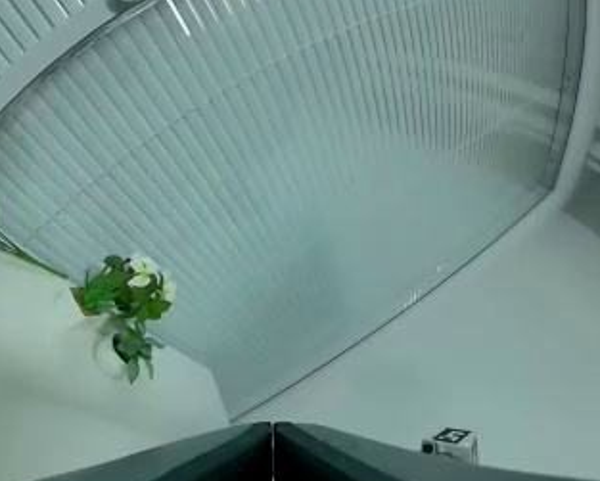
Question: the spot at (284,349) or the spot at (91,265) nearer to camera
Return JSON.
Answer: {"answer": "spot at (91,265)"}

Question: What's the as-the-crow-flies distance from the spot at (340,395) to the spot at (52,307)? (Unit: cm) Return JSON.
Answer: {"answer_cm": 103.3}

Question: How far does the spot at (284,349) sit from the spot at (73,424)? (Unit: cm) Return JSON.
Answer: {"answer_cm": 69.5}

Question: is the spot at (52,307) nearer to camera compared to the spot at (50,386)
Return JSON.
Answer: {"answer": false}

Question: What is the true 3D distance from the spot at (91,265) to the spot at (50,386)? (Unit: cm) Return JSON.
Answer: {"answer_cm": 24.7}

